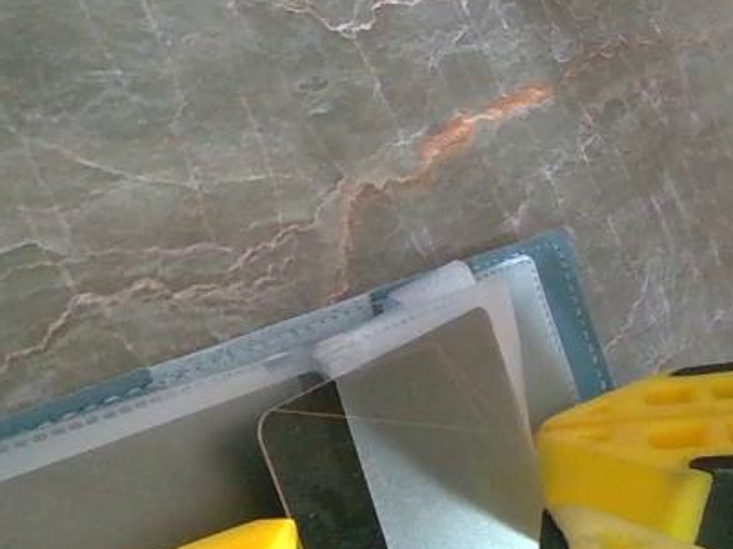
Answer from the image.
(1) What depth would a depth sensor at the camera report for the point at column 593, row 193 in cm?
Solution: 18.8 cm.
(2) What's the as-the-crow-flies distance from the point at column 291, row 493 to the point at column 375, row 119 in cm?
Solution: 7.5 cm.
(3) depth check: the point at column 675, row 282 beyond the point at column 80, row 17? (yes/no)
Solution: Yes.
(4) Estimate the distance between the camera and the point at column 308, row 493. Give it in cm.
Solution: 10.7 cm.
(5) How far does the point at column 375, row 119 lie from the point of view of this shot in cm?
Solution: 14.5 cm.
